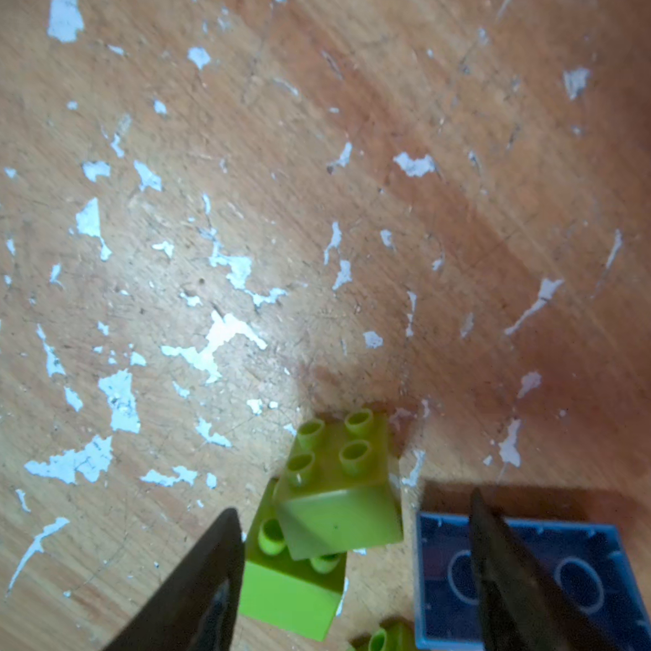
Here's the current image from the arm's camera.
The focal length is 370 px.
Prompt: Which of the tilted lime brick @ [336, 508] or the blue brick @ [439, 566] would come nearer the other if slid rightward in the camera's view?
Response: the tilted lime brick

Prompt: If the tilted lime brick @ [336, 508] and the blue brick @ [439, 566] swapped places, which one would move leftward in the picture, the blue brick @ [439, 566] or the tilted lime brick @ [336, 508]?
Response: the blue brick

